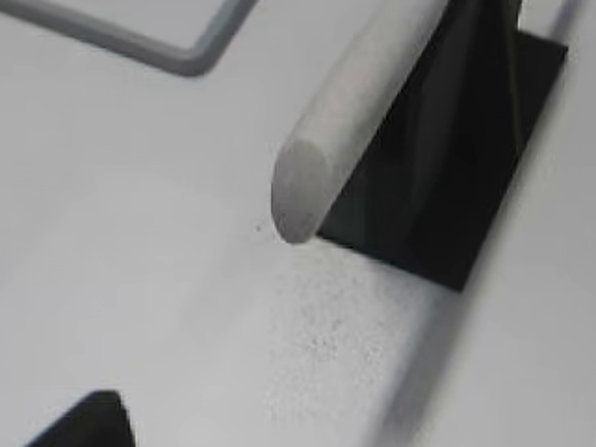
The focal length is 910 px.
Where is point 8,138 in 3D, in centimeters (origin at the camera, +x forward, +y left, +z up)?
(46.0, 13.9, 4.1)

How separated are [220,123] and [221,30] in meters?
0.06

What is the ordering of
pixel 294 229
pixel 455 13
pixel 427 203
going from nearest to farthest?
pixel 294 229, pixel 455 13, pixel 427 203

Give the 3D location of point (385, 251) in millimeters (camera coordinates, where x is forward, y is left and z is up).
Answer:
(407, -39, -12)

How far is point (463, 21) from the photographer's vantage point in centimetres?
33.6

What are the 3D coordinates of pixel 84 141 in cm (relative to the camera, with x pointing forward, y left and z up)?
(45.7, 10.2, 3.9)

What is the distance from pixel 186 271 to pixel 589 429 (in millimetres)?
188

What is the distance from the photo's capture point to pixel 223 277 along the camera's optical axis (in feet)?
1.35

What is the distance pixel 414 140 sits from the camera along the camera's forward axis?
33.3 centimetres

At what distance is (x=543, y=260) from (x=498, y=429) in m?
0.09

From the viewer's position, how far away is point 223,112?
0.46 meters

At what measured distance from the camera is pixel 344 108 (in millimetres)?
267

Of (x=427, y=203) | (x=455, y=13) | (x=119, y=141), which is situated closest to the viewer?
(x=455, y=13)

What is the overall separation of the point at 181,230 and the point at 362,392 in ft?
0.38

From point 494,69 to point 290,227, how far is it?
6.85 inches

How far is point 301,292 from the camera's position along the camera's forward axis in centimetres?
40.6

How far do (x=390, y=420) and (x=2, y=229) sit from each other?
0.20 metres

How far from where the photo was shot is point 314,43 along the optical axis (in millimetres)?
485

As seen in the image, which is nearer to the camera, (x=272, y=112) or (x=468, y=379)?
(x=468, y=379)

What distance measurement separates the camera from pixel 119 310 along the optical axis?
0.41 meters

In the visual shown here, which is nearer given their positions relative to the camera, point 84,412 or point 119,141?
point 84,412

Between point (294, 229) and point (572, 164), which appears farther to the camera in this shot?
point (572, 164)

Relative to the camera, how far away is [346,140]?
0.26m
